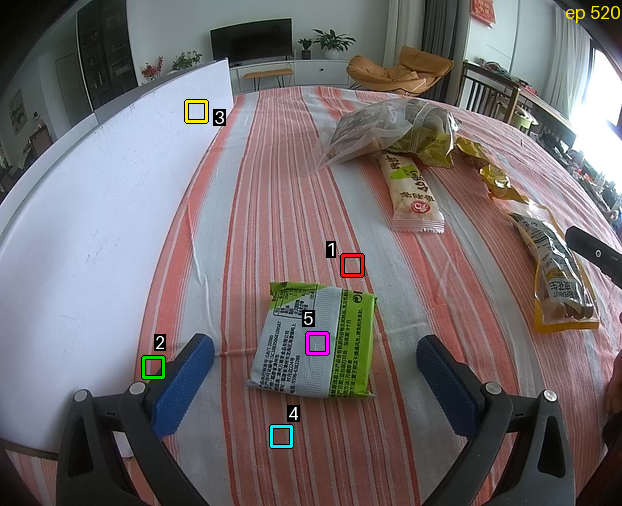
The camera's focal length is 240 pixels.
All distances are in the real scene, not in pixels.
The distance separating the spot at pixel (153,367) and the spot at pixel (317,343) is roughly 3.5in.
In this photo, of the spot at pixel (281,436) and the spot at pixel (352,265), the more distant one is the spot at pixel (352,265).
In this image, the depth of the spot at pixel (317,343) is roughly 3.8in.
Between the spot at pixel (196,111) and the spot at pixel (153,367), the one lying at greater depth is the spot at pixel (196,111).
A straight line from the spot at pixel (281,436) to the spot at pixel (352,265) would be 3.9in long.
